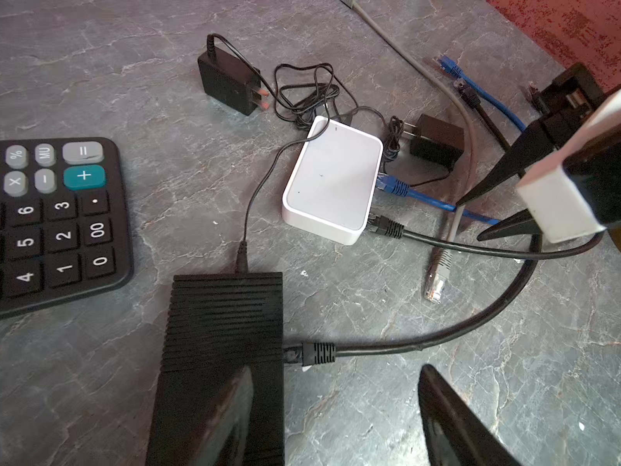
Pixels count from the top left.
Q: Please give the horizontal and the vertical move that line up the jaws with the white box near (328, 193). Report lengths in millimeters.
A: 3 mm left; 17 mm up
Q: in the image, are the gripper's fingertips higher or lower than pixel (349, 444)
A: higher
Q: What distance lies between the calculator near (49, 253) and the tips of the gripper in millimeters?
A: 191 mm
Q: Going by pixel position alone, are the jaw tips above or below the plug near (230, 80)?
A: below
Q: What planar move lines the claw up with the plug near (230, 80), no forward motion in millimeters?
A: 90 mm left; 95 mm up
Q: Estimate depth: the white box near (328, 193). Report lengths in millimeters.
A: 216 mm
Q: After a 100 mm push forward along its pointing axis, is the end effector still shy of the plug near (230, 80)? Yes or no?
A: yes
